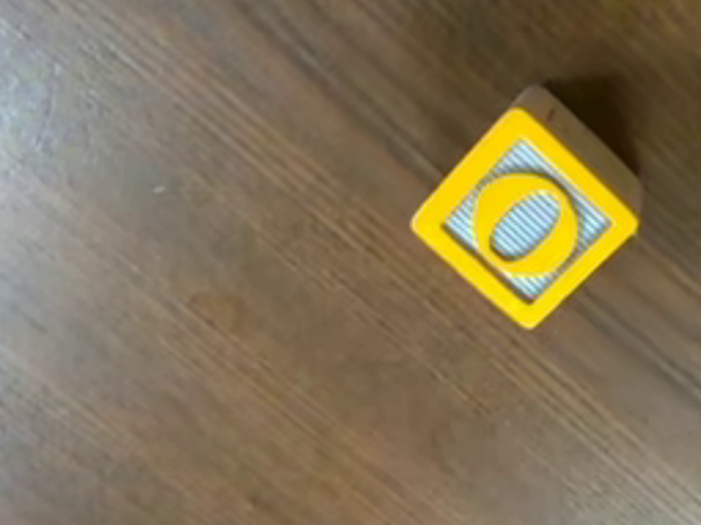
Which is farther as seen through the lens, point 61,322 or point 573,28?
point 61,322

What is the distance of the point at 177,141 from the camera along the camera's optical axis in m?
0.21

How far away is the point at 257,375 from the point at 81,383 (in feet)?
0.16

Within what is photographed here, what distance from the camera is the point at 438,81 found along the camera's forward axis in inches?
7.32

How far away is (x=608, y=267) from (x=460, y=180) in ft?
0.15

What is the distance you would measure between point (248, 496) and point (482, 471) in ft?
0.21

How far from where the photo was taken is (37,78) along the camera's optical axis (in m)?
0.21

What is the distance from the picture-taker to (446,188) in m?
0.16

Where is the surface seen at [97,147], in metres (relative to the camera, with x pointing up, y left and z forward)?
(0.025, 0.055, 0.215)

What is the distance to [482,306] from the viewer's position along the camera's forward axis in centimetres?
19.8

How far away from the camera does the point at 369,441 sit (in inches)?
8.61

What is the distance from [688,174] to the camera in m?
0.17

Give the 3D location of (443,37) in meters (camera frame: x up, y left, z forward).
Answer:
(0.045, -0.019, 0.183)

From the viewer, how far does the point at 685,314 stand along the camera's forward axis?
18.4 cm

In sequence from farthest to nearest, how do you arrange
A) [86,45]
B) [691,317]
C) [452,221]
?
1. [86,45]
2. [691,317]
3. [452,221]

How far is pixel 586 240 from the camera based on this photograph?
0.511ft

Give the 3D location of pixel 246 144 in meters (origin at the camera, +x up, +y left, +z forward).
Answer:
(0.025, 0.021, 0.204)

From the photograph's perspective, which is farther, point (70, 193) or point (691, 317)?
point (70, 193)

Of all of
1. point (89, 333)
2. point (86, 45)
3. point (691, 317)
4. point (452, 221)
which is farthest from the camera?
point (89, 333)

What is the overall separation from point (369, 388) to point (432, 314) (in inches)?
1.01

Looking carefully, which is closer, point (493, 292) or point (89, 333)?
point (493, 292)

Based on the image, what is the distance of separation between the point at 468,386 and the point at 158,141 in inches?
3.45

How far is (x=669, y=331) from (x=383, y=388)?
0.224ft
